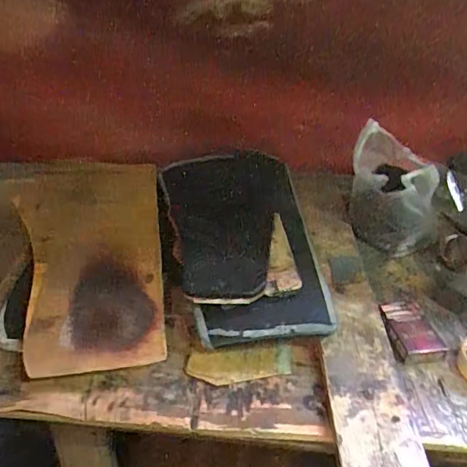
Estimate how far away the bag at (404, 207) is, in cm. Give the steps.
Opposite edges: (390, 133), (381, 250)
Actual span ~ 19.7 cm
Span in pixels = sqrt((390 - 381)**2 + (250 - 133)**2) = 117 px
Focal length ~ 500 px
Depth = focal length * actual span / span in pixels = 500 * 19.7 / 117 = 84.2 cm
